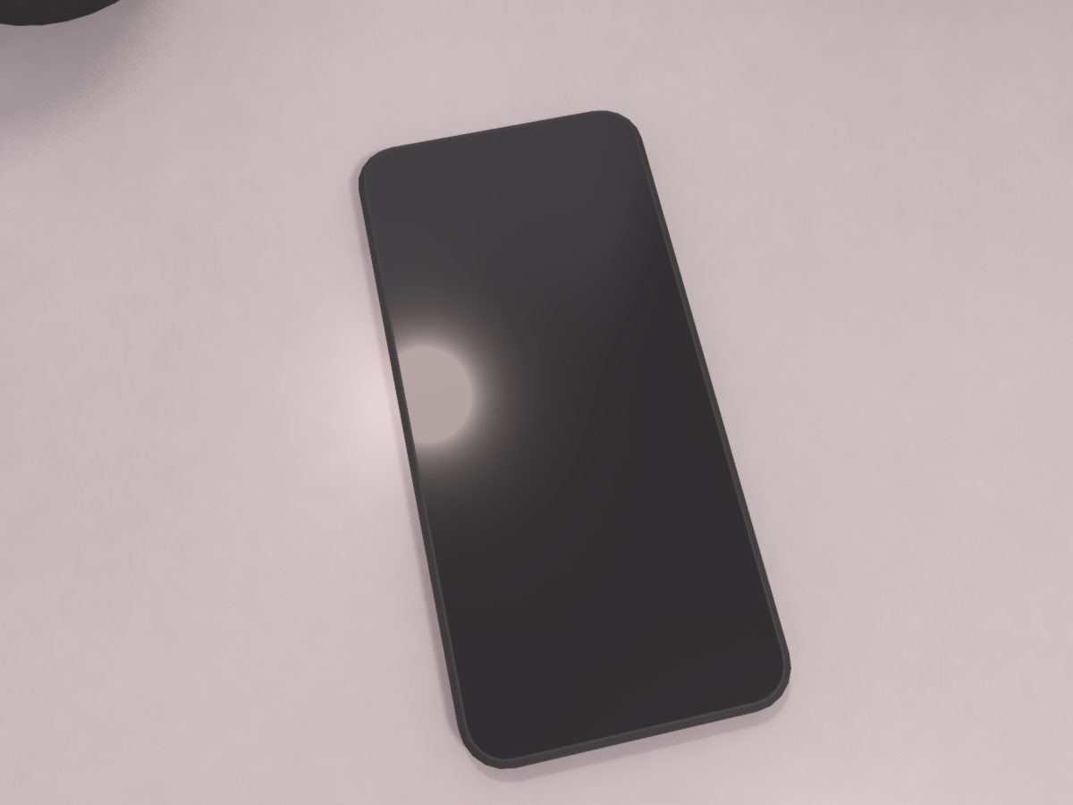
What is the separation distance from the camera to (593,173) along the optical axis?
23.7 cm

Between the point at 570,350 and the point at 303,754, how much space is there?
104 mm

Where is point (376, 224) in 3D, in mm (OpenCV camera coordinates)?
(-38, -42, 231)

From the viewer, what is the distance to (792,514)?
22.1cm

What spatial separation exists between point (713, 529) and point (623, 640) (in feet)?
0.101

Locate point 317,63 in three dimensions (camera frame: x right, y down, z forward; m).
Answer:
(-0.057, -0.088, 0.254)

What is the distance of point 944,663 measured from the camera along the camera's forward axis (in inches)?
8.32

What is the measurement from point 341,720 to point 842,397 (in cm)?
13.4

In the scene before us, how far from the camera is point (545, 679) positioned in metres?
0.201

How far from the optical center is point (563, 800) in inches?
7.94

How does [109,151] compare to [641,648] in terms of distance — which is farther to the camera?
[109,151]

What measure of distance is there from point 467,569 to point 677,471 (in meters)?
0.050

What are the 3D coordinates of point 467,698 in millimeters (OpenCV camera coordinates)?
(-14, 60, 200)

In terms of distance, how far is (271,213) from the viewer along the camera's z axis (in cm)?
24.1

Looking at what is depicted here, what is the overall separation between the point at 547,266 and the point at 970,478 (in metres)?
0.109

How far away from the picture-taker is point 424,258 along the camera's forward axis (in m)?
0.229

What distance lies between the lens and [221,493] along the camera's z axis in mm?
220

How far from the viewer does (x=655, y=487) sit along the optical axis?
214 millimetres

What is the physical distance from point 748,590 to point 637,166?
0.104 meters
